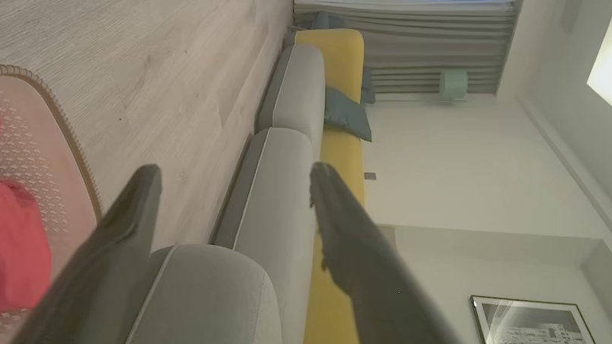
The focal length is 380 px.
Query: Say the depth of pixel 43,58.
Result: 54 cm
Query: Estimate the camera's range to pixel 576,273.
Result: 309 cm
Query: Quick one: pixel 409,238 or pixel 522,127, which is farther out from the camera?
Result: pixel 522,127
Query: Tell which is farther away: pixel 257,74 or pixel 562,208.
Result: pixel 562,208
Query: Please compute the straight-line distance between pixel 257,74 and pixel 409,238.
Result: 168 cm
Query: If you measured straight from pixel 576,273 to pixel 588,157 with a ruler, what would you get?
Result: 114 cm
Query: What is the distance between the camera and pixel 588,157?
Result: 362 cm
